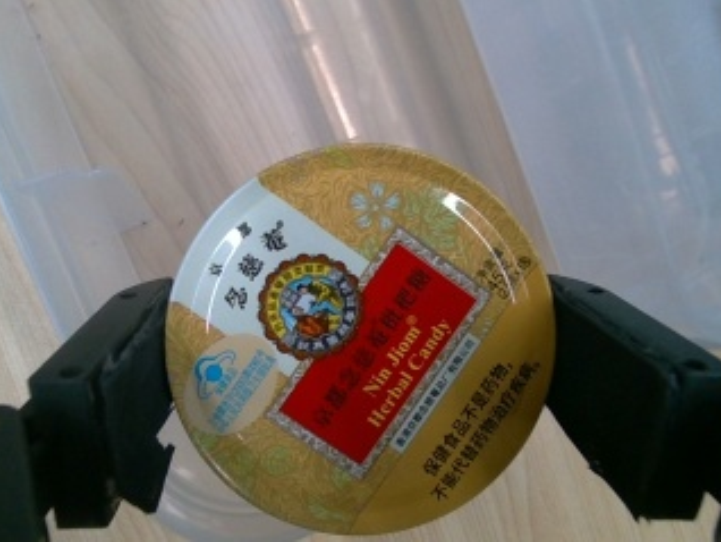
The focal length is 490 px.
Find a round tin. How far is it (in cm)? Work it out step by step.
Pixel: (363, 323)
Opposite edges: (168, 339), (554, 339)
Apparent span = 554 − 168 = 386 px
Real span ≈ 6.6 cm
Depth = focal length × real span / apparent span = 490 × 6.6 / 386 = 8.4 cm
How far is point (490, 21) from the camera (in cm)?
23.9
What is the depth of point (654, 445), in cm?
6.7
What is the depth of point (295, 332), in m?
0.082
